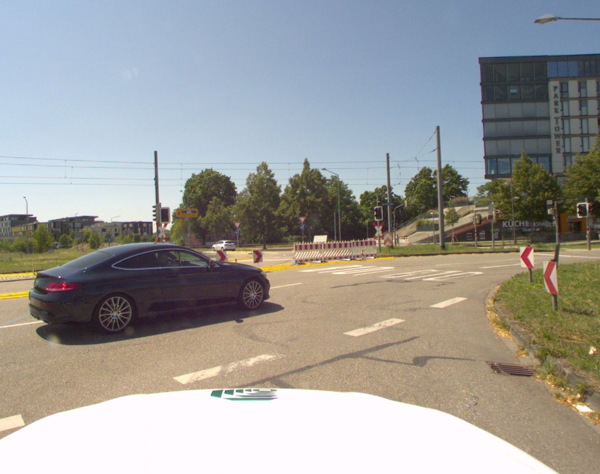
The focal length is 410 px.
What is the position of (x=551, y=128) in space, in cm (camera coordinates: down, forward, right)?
(-1700, 7127, 3888)

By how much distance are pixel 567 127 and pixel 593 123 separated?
12.8ft

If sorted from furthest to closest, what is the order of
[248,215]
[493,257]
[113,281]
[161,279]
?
1. [248,215]
2. [493,257]
3. [161,279]
4. [113,281]

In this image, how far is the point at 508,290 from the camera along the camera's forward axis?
32.1 feet

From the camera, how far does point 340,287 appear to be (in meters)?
11.5

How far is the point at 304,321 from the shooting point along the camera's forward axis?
23.0 feet

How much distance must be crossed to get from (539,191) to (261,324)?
56.2m

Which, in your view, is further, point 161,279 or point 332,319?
point 332,319

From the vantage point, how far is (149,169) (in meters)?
29.6

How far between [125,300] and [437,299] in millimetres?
6536

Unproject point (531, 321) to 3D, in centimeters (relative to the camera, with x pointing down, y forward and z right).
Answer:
(119, 641, 323)

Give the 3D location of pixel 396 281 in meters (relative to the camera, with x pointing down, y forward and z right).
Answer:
(1.32, 13.06, 2.82)

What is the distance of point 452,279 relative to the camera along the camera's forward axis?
13424mm

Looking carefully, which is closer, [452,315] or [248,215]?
[452,315]

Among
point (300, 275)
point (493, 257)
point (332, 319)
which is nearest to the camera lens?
point (332, 319)

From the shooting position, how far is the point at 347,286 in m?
11.6

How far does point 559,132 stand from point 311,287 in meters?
73.9

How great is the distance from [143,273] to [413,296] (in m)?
6.22

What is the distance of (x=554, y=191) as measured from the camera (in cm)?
5563

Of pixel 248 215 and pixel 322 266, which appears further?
pixel 248 215

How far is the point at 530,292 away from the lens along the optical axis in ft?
29.9

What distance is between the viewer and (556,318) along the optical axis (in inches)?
249

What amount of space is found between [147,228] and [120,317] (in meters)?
19.0
